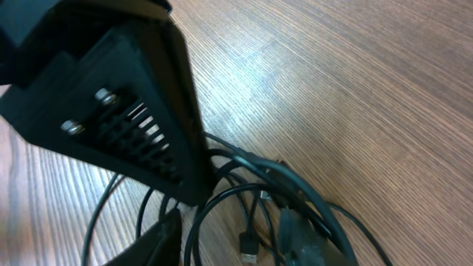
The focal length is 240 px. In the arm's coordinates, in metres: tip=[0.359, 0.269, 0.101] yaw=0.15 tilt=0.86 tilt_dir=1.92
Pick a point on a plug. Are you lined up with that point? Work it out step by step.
Plug: pixel (248, 241)
Going straight down, the gripper lands at: (264, 228)
Error right in the picture ≈ -0.012 m
Error up in the picture ≈ -0.009 m
Picture right, in the arm's axes = (cos(yaw), sin(yaw)) = (cos(0.15), sin(0.15)) = (0.989, 0.149)
Picture up, in the arm's axes = (-sin(yaw), cos(yaw)) = (-0.149, 0.989)
Move = error right × picture right + error up × picture up = -0.012 × (0.989, 0.149) + (-0.009) × (-0.149, 0.989) = (-0.011, -0.011) m
Goal = tip + move = (0.359, 0.269) + (-0.011, -0.011) = (0.348, 0.258) m
Length of the move = √((-0.011)² + (-0.011)²) = 0.016 m
Lined up (within 0.02 m)? 0.016 < 0.02, so yes
